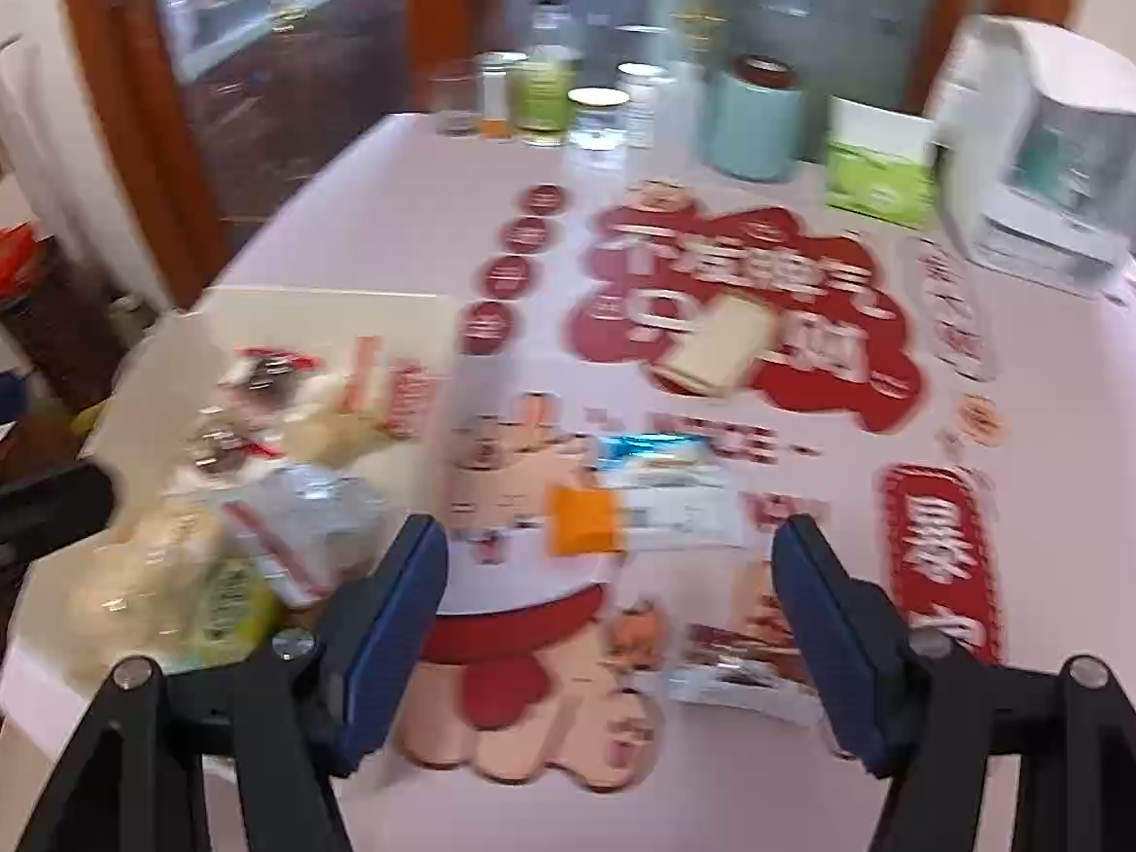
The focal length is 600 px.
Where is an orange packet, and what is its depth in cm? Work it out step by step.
Position in the image: (583, 520)
Endpoints: (548, 522), (621, 518)
Apparent size = √((621 − 548)² + (522 − 518)²) = 73 px
Actual size ≈ 4.5 cm
Distance = focal length × actual size / apparent size = 600 × 4.5 / 73 = 37.0 cm
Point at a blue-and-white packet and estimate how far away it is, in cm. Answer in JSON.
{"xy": [669, 486], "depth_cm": 37.4}
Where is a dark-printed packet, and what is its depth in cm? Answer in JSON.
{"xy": [743, 655], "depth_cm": 30.7}
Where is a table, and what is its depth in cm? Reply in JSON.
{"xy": [1093, 476], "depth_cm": 40.7}
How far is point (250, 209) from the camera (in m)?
1.028
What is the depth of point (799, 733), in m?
0.284
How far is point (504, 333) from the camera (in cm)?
48.4
